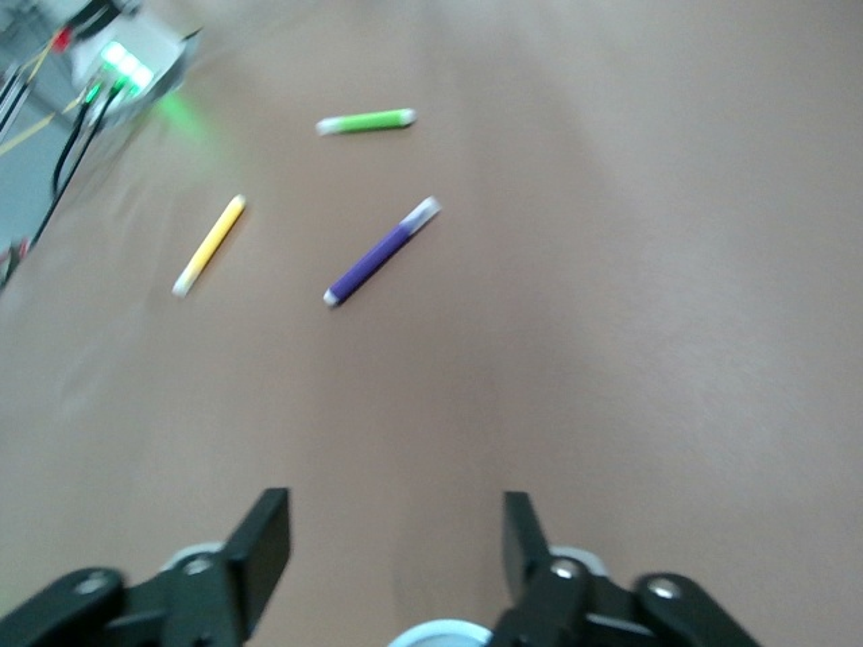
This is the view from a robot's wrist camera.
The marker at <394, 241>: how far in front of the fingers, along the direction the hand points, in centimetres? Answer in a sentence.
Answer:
Projected onto the approach axis, the distance from the fingertips to the marker at <394, 241> comes to 32.0 centimetres.
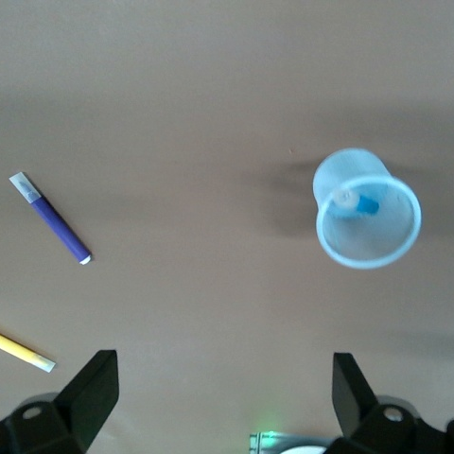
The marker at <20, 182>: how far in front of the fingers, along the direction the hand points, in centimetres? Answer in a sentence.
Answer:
Projected onto the approach axis, the distance from the fingertips to the marker at <20, 182> comes to 27.5 centimetres.
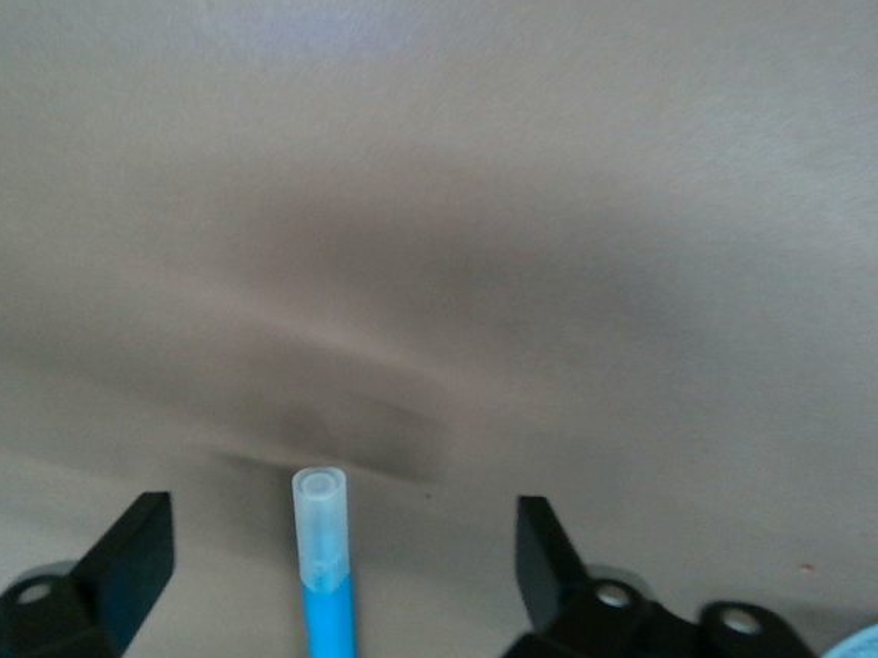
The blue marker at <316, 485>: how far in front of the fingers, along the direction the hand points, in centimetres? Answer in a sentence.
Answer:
Projected onto the approach axis, the distance from the fingertips to the blue marker at <316, 485> comes to 1.1 centimetres.
